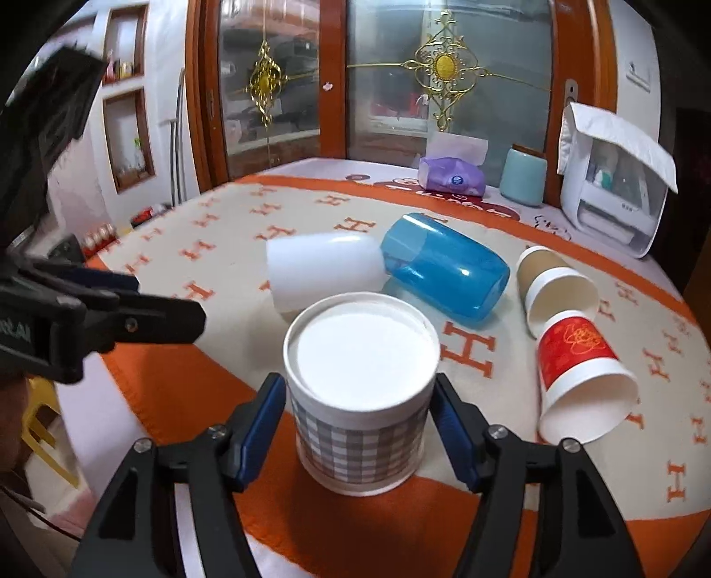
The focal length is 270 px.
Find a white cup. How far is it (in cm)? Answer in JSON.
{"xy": [325, 271], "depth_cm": 20.0}
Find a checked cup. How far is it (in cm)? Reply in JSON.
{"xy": [361, 396], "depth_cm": 7.7}
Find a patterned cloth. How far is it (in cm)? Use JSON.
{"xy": [249, 214], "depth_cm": 40.5}
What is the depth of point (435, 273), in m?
0.208
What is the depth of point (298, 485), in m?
0.120
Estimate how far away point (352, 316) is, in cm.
10.3
